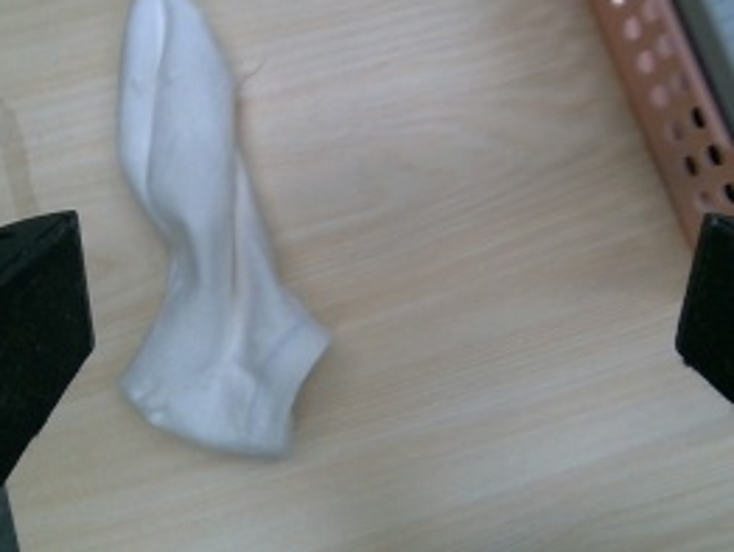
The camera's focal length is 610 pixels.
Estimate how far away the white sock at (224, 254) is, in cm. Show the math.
Real size ~ 15.8 cm
Opposite edges: (224, 57), (224, 449)
Apparent size = 449 - 57 = 392 px
Depth = focal length * real size / apparent size = 610 * 15.8 / 392 = 24.6 cm
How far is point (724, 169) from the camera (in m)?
0.21
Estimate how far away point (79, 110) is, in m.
0.26
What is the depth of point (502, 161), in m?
0.26
